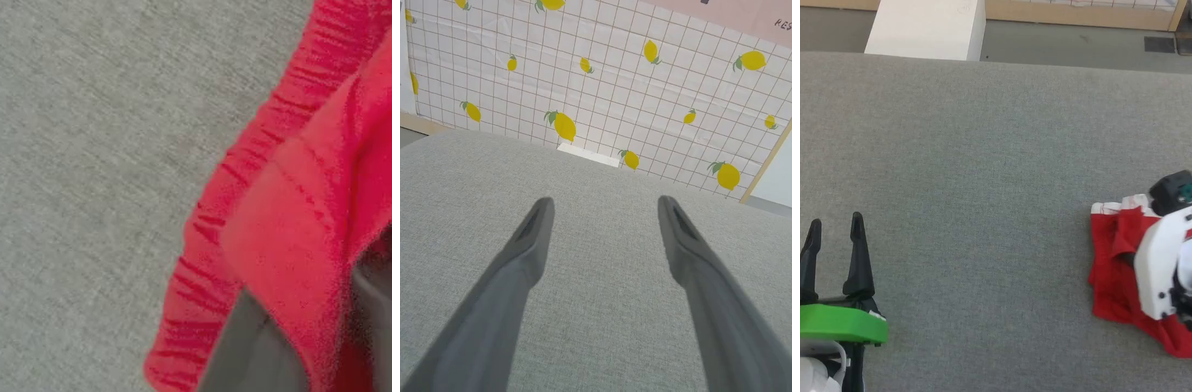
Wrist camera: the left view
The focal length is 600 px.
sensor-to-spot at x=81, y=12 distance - 7.0 inches.
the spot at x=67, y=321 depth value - 7.3 inches.
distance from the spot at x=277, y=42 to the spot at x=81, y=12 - 2.4 inches.
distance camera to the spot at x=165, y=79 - 6.6 inches.
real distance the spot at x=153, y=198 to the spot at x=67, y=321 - 1.7 inches.
